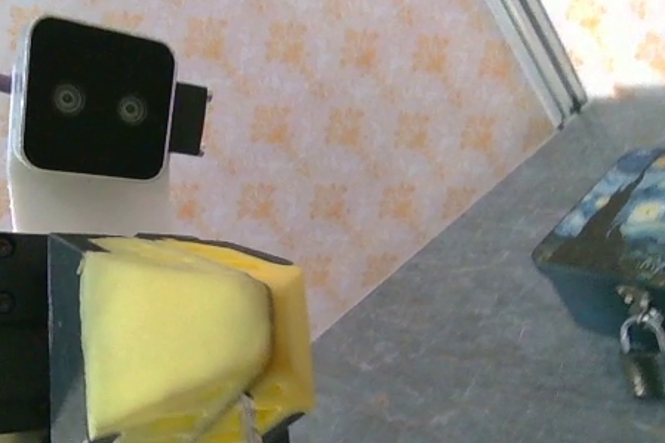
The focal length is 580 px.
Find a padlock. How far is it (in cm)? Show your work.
Location: (653, 377)
Edges: (633, 315), (661, 397)
Apparent size = √((661 - 633)² + (397 - 315)²) = 87 px
Real size ≈ 5.3 cm
Distance from the camera = focal length · real size / apparent size = 580 · 5.3 / 87 = 35.3 cm
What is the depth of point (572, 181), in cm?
60.4
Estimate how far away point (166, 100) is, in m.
0.176
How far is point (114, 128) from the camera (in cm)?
17.2
